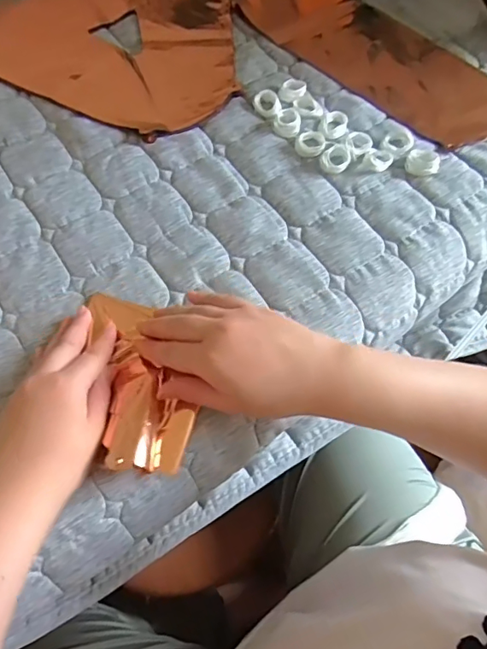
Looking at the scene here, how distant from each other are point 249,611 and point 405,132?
741 millimetres

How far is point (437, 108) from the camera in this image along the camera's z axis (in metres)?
0.54

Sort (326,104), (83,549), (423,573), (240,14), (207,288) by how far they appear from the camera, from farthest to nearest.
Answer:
(240,14) > (326,104) > (207,288) > (83,549) > (423,573)

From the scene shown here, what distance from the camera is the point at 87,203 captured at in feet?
1.59

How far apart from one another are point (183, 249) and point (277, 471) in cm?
27.3

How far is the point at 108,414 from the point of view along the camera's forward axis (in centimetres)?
37.5

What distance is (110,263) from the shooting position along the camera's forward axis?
458 mm

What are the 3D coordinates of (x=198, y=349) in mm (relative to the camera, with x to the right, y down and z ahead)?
(-33, 18, 361)

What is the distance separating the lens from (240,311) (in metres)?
0.38

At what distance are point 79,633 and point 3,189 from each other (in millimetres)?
494

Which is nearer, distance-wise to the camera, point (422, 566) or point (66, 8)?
point (422, 566)

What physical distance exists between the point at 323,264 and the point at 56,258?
0.808 ft

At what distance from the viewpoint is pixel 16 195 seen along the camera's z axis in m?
0.49

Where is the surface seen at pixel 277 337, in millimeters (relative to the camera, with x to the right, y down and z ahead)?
(24, 10, 358)

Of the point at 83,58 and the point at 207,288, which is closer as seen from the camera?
the point at 207,288

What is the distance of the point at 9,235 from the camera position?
1.547 ft

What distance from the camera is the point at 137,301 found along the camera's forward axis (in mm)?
440

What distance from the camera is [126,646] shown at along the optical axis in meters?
0.56

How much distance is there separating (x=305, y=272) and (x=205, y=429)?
6.48 inches

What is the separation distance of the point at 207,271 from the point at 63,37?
0.36 meters

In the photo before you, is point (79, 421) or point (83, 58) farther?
point (83, 58)

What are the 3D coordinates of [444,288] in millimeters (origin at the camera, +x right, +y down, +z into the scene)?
(194, -35, 479)

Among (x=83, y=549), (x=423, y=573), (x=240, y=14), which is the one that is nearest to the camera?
(x=423, y=573)
